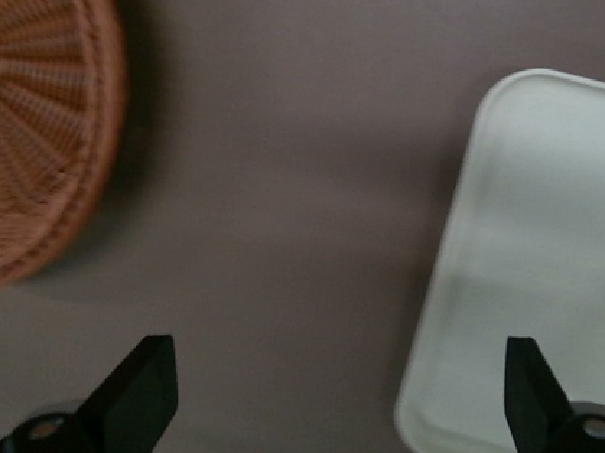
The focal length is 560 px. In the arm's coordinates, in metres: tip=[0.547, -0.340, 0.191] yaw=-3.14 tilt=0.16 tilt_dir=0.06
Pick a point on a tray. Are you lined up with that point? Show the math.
Tray: pixel (527, 244)
Going straight down, the gripper lands at: (413, 195)
Error right in the picture ~ 0.071 m
Error up in the picture ~ -0.028 m
Picture right, in the arm's axes = (cos(yaw), sin(yaw)) = (cos(-3.14), sin(-3.14)) = (-1.000, -0.002)
Picture up, in the arm's axes = (-sin(yaw), cos(yaw)) = (0.002, -1.000)
Move = error right * picture right + error up * picture up = 0.071 * (-1.000, -0.002) + (-0.028) * (0.002, -1.000) = (-0.071, 0.028) m
New position = tip + move = (0.547, -0.340) + (-0.071, 0.028) = (0.476, -0.312) m
Distance to move = sqrt((-0.071)**2 + 0.028**2) = 0.076 m
Lined up (within 0.02 m)? 0.076 >= 0.02, so no
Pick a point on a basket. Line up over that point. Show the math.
Basket: pixel (7, 100)
Going straight down, the gripper lands at: (413, 195)
Error right in the picture ~ -0.262 m
Error up in the picture ~ 0.061 m
Picture right, in the arm's axes = (cos(yaw), sin(yaw)) = (cos(-3.14), sin(-3.14)) = (-1.000, -0.002)
Picture up, in the arm's axes = (-sin(yaw), cos(yaw)) = (0.002, -1.000)
Move = error right * picture right + error up * picture up = -0.262 * (-1.000, -0.002) + 0.061 * (0.002, -1.000) = (0.262, -0.060) m
New position = tip + move = (0.547, -0.340) + (0.262, -0.060) = (0.809, -0.400) m
Distance to move = sqrt(0.262**2 + (-0.060)**2) = 0.269 m
Already lined up (within 0.02 m)? 0.269 >= 0.02, so no
